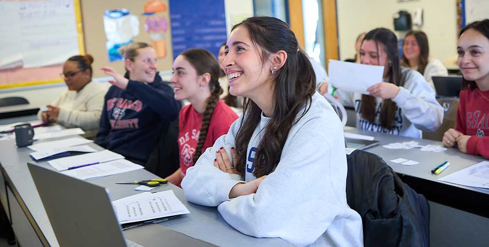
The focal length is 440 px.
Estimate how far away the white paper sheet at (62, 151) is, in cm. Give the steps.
Edge pixels: (31, 156), (91, 147)
Actual size across the view ~ 32.1 cm
Size in pixels = sqrt((91 - 31)**2 + (156 - 147)**2) = 61 px
Depth = focal length * actual size / size in pixels = 440 * 32.1 / 61 = 231.5 cm
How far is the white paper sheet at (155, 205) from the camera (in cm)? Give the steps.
Edge pixels: (115, 212), (181, 201)
Actual size across the view ~ 19.9 cm
Size in pixels = sqrt((181 - 115)**2 + (212 - 201)**2) = 67 px
Depth = focal length * actual size / size in pixels = 440 * 19.9 / 67 = 130.7 cm
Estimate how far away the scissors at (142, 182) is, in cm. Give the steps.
Edge pixels: (118, 184), (166, 180)
Actual size across the view ~ 17.6 cm
Size in pixels = sqrt((166 - 118)**2 + (184 - 180)**2) = 48 px
Depth = focal length * actual size / size in pixels = 440 * 17.6 / 48 = 161.3 cm
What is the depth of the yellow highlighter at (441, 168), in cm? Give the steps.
Edge pixels: (433, 173), (449, 162)
Actual size across the view ~ 7.7 cm
Size in pixels = sqrt((449 - 433)**2 + (173 - 162)**2) = 19 px
Depth = focal length * actual size / size in pixels = 440 * 7.7 / 19 = 178.3 cm
